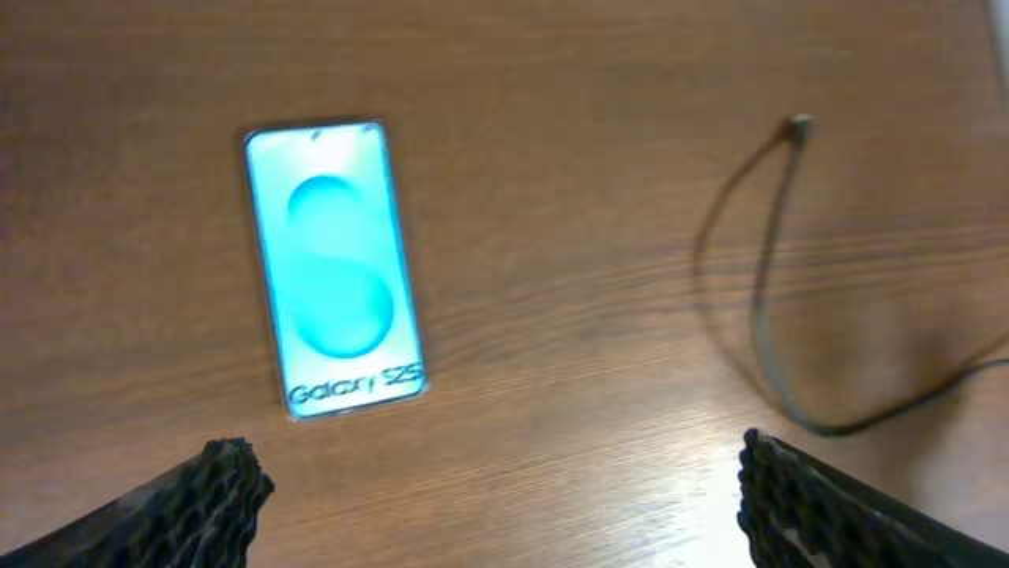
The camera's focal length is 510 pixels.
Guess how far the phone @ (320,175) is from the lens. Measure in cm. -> Approx. 26.7 cm.
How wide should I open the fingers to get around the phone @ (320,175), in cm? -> Approx. 7.1 cm.
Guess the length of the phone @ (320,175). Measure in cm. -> Approx. 14.9 cm.
